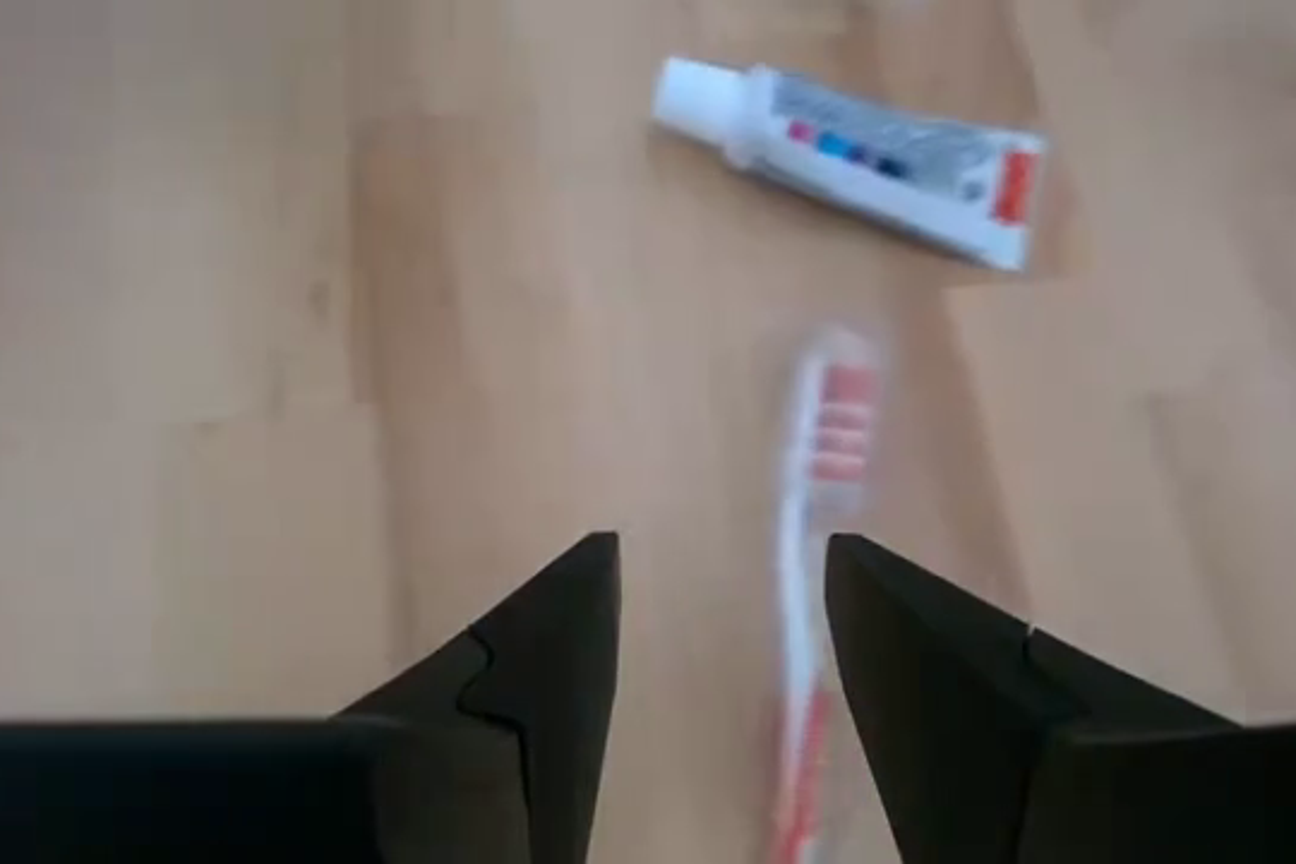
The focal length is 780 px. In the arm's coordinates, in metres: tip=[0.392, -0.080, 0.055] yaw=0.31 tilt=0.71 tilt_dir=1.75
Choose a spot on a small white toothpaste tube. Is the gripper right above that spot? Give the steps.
Small white toothpaste tube: pixel (934, 176)
Spot straight below the gripper: (676, 627)
Gap right in the image ≈ 0.064 m
Gap up in the image ≈ 0.107 m
Image right, in the arm's axes = (cos(yaw), sin(yaw)) = (cos(0.31), sin(0.31)) = (0.952, 0.305)
Image up, in the arm's axes = (-sin(yaw), cos(yaw)) = (-0.305, 0.952)
Move = gap right × image right + gap up × image up = 0.064 × (0.952, 0.305) + 0.107 × (-0.305, 0.952) = (0.028, 0.121) m
Goal = tip + move = (0.392, -0.080) + (0.028, 0.121) = (0.420, 0.041) m
Length of the move = √(0.028² + 0.121²) = 0.124 m
Lined up (within 0.02 m)? 0.124 ≥ 0.02, so no
